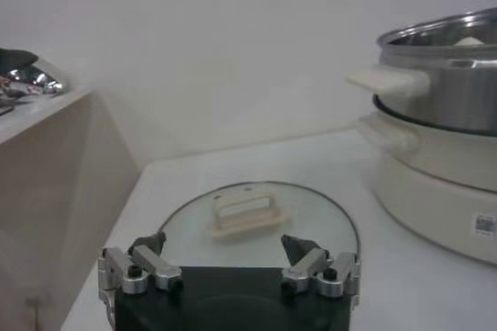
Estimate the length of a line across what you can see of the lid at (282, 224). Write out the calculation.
Real size ≈ 28.0 cm
Edge pixels: (164, 224), (353, 224)
Apparent size = 353 − 164 = 189 px
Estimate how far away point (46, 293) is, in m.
0.956
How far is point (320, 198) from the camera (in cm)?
46.1
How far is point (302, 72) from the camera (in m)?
0.620
